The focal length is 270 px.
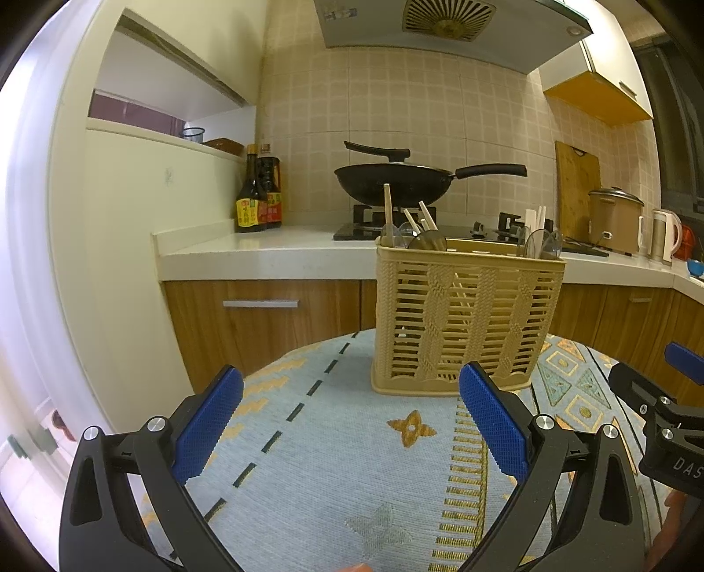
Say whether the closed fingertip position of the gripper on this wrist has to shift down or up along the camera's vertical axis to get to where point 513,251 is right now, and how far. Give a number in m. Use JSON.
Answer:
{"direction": "up", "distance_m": 0.080}

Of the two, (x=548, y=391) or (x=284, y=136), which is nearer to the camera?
(x=548, y=391)

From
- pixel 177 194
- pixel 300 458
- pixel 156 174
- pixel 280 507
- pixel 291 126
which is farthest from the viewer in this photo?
pixel 291 126

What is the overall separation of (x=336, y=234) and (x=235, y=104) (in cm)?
77.5

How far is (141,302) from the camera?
1.278 feet

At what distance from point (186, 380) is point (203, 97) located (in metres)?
0.900

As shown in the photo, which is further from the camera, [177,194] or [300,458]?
[177,194]

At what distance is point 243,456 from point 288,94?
3.723 feet

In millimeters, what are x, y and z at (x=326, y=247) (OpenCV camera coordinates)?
(-41, -72, 430)

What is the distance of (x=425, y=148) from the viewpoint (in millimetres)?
888

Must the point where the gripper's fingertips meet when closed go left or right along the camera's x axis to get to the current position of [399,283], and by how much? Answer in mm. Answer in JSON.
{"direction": "right", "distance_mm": 40}

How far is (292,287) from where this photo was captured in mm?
445

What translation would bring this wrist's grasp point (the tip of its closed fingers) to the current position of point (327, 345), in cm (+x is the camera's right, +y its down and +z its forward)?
(-3.1, 3.5, 21.6)

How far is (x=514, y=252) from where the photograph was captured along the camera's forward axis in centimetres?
26.6

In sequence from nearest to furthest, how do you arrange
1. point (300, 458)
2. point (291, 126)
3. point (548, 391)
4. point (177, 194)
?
point (300, 458)
point (548, 391)
point (177, 194)
point (291, 126)

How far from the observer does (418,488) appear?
152mm

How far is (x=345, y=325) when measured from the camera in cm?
46.8

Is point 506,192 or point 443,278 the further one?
point 506,192

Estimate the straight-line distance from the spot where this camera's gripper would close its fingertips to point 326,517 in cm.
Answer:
11.5

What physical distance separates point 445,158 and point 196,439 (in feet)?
3.539

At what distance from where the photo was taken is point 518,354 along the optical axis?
23.4 cm

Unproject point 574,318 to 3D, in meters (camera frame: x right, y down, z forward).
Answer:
(0.503, 0.061, 0.455)

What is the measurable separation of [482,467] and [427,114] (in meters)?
1.083

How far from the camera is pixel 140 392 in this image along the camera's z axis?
35.9 centimetres

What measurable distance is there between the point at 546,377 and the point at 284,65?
126.9 centimetres

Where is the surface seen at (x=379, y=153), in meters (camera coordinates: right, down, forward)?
(0.073, -0.373, 0.658)

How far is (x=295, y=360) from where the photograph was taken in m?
0.314
